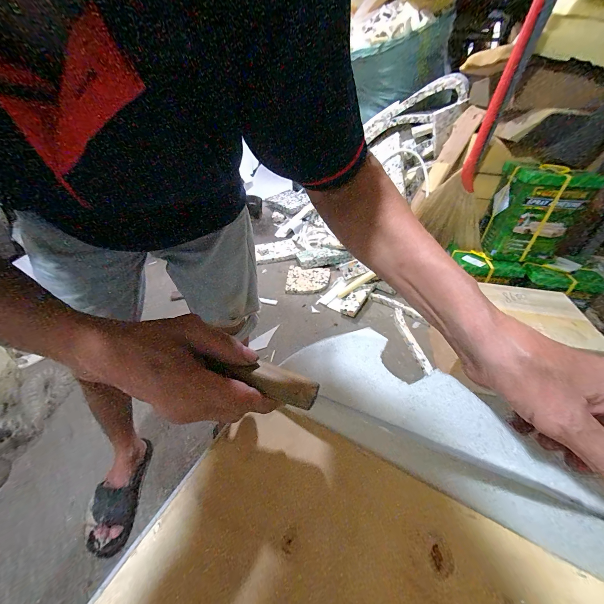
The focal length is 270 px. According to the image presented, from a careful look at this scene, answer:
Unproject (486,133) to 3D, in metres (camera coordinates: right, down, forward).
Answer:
(0.801, -0.735, 1.153)

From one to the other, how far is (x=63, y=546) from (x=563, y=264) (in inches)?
75.88

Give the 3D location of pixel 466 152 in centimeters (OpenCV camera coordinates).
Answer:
(78.0, -70.8, 125.4)

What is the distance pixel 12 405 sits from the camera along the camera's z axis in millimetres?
939

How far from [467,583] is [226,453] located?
19.3 centimetres

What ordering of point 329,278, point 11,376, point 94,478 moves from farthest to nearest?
point 329,278, point 11,376, point 94,478

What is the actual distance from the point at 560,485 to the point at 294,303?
1.290m

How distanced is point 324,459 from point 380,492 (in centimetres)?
5.0

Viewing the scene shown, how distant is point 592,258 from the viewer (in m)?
1.022

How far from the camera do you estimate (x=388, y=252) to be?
0.255 m

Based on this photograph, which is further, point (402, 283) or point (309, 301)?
point (309, 301)

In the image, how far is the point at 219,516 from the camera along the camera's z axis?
0.660ft

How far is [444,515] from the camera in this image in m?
0.205

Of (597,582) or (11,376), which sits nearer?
(597,582)

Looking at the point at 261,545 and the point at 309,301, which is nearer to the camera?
the point at 261,545

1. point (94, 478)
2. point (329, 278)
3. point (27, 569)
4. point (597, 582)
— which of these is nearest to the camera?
point (597, 582)

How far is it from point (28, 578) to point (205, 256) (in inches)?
35.45

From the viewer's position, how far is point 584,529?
0.176 metres

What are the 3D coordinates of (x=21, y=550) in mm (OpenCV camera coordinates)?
(-723, 639, 683)

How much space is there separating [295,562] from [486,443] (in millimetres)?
166

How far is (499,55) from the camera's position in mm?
995

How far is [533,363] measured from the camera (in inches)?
6.67

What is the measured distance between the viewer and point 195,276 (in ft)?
1.601
